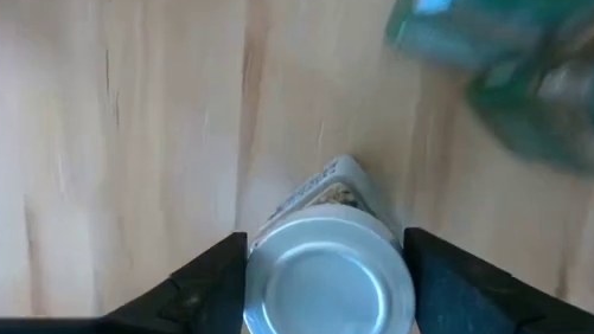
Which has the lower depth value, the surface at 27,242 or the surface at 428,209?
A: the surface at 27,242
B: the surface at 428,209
B
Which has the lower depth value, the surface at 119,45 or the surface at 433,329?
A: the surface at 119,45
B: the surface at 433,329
B
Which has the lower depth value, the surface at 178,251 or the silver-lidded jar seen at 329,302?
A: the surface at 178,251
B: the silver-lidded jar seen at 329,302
B
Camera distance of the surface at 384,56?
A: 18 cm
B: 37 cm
A
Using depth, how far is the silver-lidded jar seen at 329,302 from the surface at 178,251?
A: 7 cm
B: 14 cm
B
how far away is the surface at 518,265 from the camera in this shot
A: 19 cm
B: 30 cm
A
